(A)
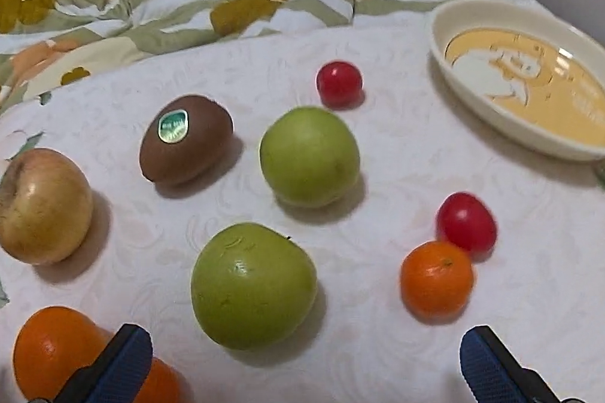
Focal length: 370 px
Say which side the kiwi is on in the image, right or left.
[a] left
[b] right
a
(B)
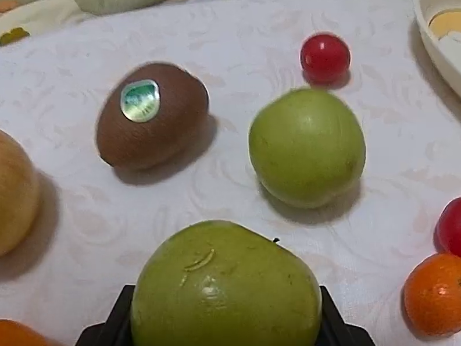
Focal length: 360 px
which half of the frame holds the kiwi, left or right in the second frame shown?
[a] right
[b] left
b
